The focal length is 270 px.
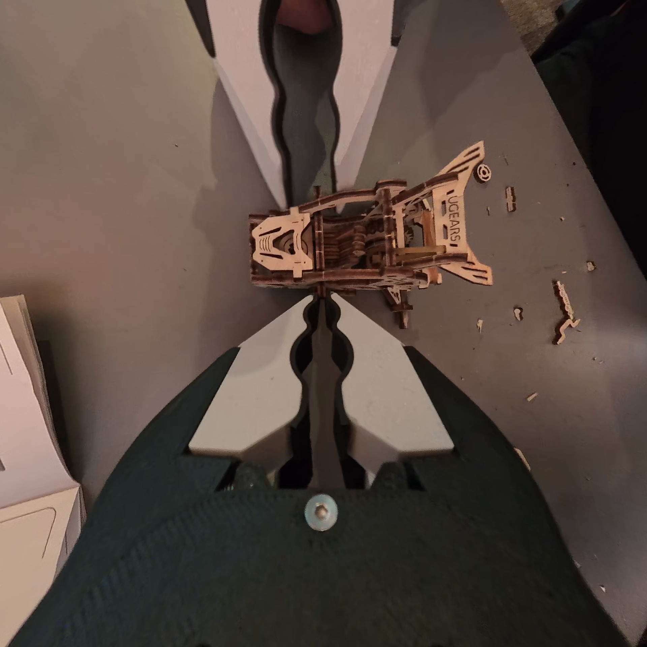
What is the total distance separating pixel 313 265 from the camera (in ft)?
0.44

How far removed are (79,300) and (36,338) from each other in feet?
0.08

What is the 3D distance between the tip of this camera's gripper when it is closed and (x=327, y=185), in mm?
73

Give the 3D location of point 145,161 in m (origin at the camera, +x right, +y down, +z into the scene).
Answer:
(-0.093, -0.085, 0.142)

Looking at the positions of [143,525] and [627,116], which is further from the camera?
[627,116]

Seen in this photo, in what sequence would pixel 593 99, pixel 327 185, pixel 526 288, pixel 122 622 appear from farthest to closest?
pixel 593 99, pixel 526 288, pixel 327 185, pixel 122 622

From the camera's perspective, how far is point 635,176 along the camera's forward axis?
235 mm

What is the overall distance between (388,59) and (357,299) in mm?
109

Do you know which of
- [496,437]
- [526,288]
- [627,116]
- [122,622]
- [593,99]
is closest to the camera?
[122,622]

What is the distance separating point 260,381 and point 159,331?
0.286 feet

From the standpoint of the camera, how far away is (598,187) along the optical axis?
10.04 inches

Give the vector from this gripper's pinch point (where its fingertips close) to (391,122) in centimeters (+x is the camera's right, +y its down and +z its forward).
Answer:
(4.6, -12.3, 3.5)

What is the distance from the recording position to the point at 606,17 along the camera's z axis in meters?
0.30

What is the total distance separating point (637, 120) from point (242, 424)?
14.94 inches

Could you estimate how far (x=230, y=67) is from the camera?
107 mm

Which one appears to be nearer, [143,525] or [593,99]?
[143,525]

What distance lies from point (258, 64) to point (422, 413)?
5.47 inches

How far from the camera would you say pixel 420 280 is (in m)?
0.13

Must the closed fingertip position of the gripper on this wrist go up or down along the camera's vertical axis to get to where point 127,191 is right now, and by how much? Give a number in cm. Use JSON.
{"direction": "up", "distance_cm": 5.2}

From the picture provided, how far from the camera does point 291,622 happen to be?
0.124 feet

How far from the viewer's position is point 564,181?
0.23 m

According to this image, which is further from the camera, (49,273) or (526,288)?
(526,288)

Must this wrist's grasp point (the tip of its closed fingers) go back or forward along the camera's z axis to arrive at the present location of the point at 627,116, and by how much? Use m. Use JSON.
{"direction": "forward", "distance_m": 0.081}

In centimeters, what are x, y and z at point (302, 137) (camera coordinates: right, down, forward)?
(-1.3, -11.5, 16.8)

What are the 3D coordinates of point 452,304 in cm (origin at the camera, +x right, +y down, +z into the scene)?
(9.0, -1.4, 19.0)

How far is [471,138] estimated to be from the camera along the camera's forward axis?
0.676 feet

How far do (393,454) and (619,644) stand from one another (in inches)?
1.53
